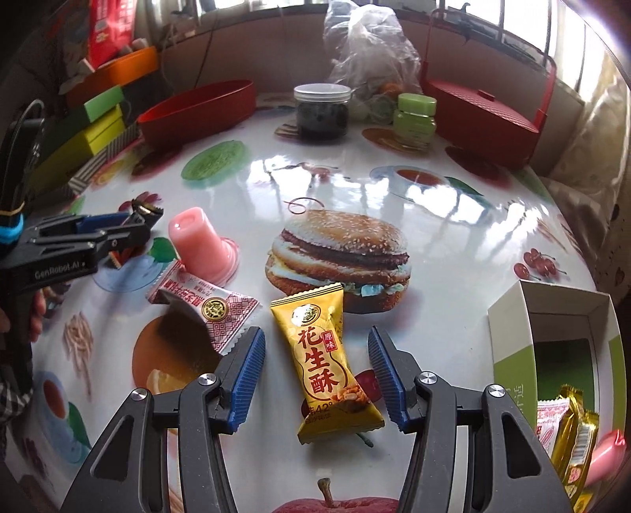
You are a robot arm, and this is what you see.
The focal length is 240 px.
Determine whether pixel x=174, y=172 or pixel x=175, y=299 is closer to the camera. Tell me briefly.

It's pixel x=175, y=299.

Quick one: depth of pixel x=350, y=143? Tell me briefly.

Around 25.7 centimeters.

Could you work out the distance between pixel x=174, y=172 and pixel x=476, y=326? Tell me briefly.

33.1 centimeters or so.

